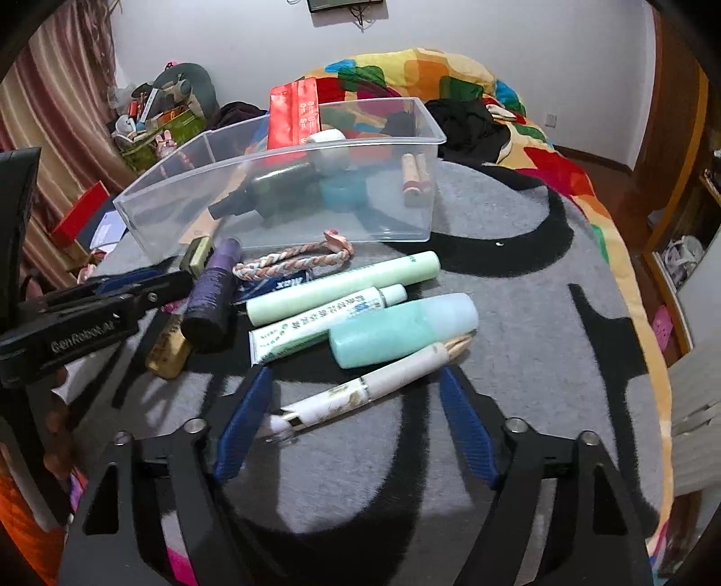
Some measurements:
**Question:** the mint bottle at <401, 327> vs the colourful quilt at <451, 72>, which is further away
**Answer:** colourful quilt

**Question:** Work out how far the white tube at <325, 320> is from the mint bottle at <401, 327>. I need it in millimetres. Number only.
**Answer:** 35

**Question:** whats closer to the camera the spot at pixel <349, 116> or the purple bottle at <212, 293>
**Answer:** purple bottle at <212, 293>

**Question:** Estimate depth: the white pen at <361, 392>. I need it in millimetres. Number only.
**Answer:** 106

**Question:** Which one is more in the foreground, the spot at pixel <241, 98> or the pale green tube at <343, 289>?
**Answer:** pale green tube at <343, 289>

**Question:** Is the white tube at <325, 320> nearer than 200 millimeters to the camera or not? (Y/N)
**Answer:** Y.

